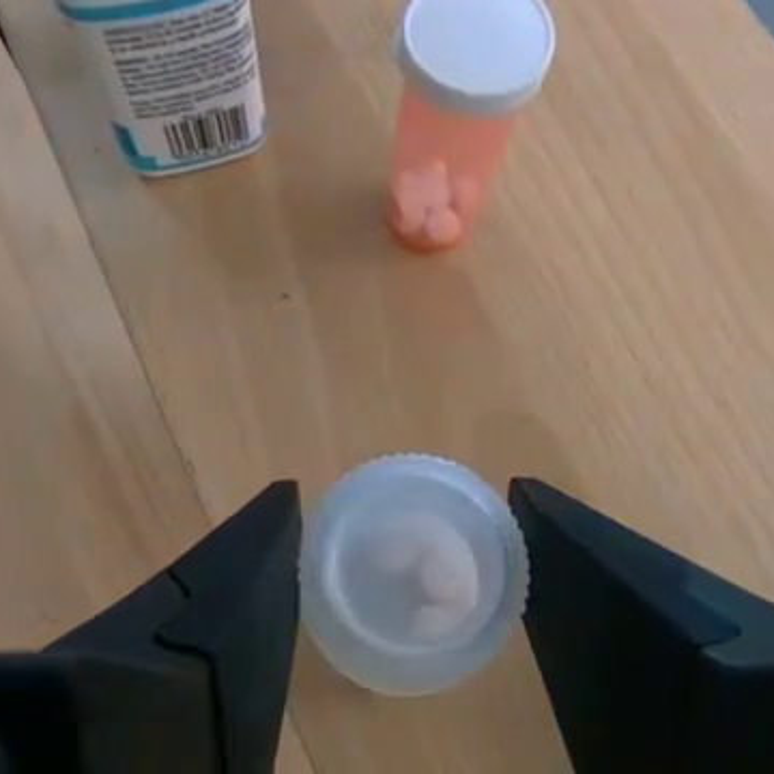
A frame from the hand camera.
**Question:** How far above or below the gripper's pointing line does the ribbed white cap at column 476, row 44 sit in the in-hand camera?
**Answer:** Up by 2.7 inches.

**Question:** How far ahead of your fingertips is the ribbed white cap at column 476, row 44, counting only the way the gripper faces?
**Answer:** Roughly 1.4 inches.

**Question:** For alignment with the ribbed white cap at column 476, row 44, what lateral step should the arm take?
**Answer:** Right by 0.4 inches.

